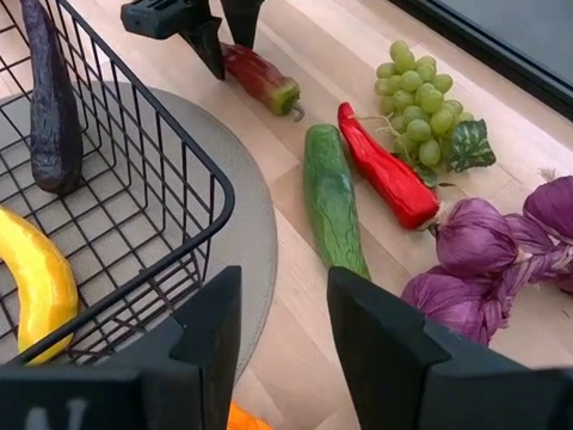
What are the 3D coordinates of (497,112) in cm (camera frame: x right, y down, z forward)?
(20.9, -10.2, 40.1)

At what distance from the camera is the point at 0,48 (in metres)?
0.412

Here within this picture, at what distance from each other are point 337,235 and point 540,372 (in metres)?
0.251

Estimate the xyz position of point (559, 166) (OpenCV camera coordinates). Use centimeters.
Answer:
(24.8, -4.4, 37.2)

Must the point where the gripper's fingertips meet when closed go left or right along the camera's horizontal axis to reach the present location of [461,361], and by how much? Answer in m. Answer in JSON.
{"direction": "right", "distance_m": 0.025}

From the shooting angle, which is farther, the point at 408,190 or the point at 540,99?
the point at 540,99

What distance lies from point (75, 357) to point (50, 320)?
45 millimetres

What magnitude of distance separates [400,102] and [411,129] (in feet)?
0.108

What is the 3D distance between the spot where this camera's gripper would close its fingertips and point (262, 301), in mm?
191

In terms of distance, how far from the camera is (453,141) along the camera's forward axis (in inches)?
13.20

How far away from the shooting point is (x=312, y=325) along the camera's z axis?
0.943 ft

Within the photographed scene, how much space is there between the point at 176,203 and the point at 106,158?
8.6 centimetres

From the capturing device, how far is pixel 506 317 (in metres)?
0.244

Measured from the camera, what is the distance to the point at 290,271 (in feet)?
1.007

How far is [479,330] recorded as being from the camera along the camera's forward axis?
220mm

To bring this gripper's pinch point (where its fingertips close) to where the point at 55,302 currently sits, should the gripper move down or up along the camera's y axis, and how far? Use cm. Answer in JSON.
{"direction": "down", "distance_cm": 3.8}

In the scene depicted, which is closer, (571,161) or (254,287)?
(254,287)

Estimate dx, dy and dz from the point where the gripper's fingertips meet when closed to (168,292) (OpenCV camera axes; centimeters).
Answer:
(-9.0, 3.9, 17.4)

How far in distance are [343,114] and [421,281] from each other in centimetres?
17.7

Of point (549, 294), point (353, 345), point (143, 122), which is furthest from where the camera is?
point (143, 122)

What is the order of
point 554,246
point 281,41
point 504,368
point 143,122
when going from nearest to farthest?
point 504,368, point 554,246, point 143,122, point 281,41

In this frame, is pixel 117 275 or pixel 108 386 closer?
pixel 108 386

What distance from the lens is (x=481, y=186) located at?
357 mm

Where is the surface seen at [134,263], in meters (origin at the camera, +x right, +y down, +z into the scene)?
(-0.122, 0.039, 0.301)

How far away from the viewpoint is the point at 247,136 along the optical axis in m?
0.370

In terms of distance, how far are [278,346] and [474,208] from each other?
0.526 ft

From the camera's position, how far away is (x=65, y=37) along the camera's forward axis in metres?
0.288
